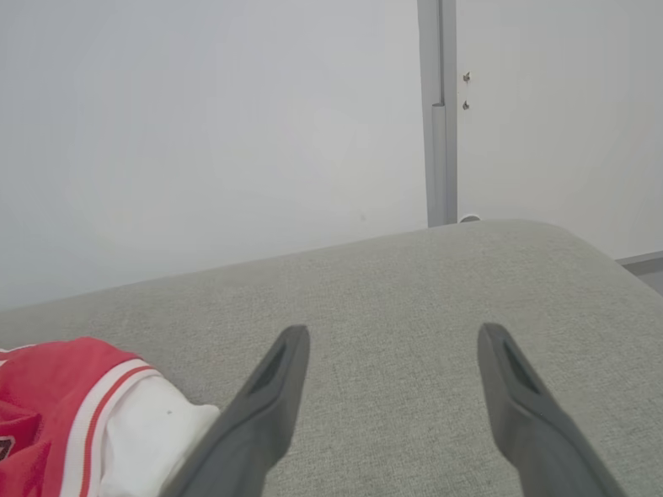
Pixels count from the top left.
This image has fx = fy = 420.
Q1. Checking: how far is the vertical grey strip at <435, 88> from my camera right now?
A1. 0.594 meters

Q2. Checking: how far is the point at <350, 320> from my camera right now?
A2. 0.329 meters

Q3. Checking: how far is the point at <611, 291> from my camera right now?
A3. 0.316 meters

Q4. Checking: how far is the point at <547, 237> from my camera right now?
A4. 0.415 meters

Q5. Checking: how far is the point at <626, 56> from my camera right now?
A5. 0.609 meters

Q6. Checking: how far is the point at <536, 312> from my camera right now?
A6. 0.307 meters

